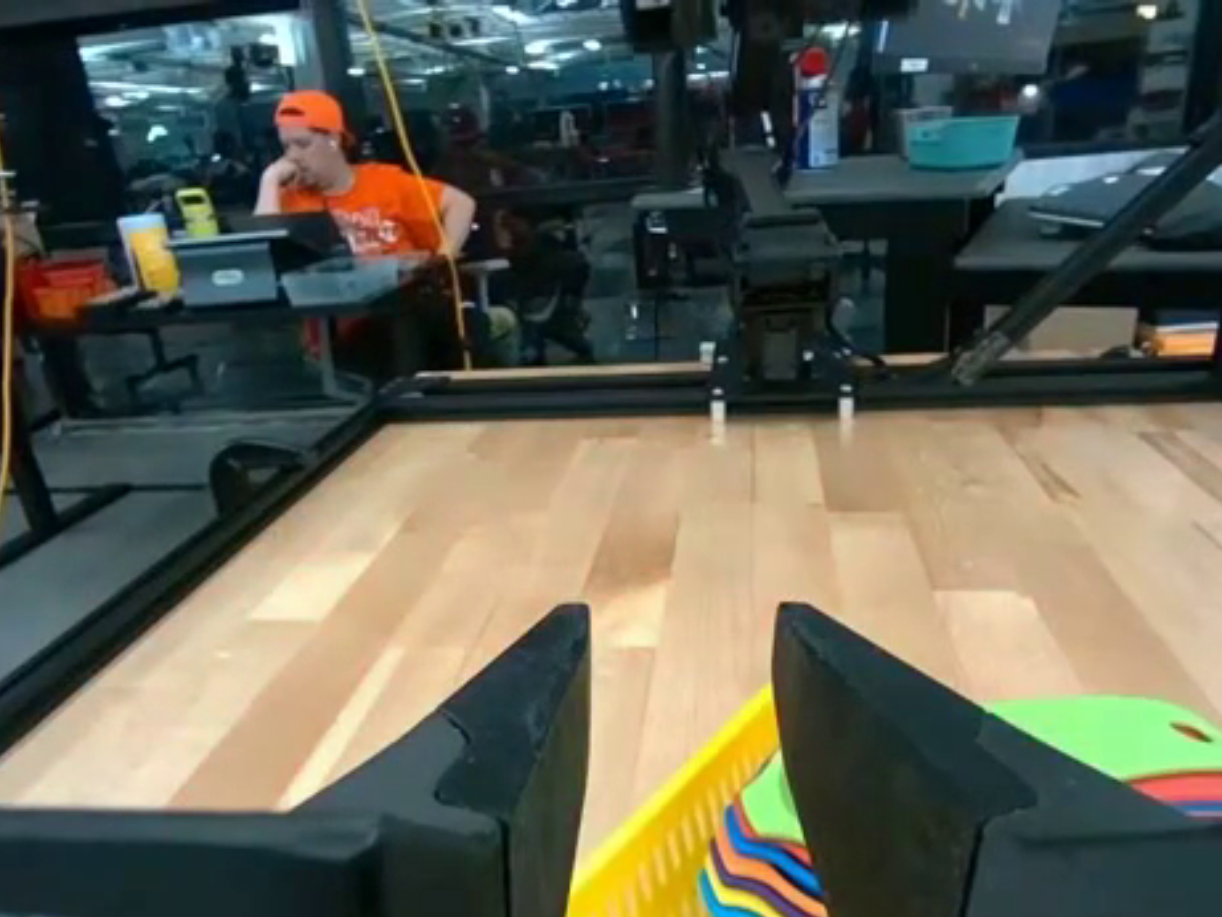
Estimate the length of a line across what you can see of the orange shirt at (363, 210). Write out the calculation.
Actual span: about 47.6 cm
Opposite edges: (282, 210), (436, 210)
Span in pixels = 436 - 282 = 154 px
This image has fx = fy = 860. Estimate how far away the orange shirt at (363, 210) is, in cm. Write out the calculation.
Distance from the camera = focal length * actual span / span in pixels = 860 * 47.6 / 154 = 265.8 cm
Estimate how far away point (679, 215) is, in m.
1.16
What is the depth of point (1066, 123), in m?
3.40
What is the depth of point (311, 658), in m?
0.45
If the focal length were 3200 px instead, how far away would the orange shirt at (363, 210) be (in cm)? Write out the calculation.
Distance from the camera = focal length * actual span / span in pixels = 3200 * 47.6 / 154 = 989.1 cm
